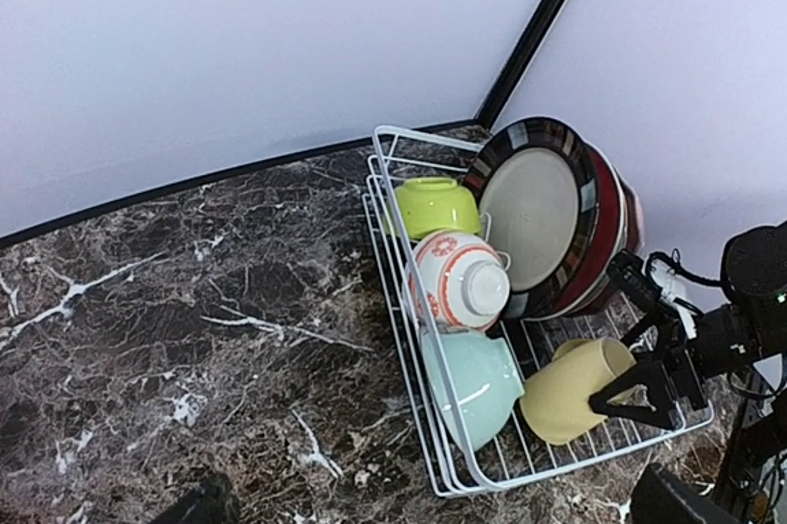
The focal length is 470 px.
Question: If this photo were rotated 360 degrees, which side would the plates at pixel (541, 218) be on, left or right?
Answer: right

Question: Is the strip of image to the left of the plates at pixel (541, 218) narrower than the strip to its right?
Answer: no

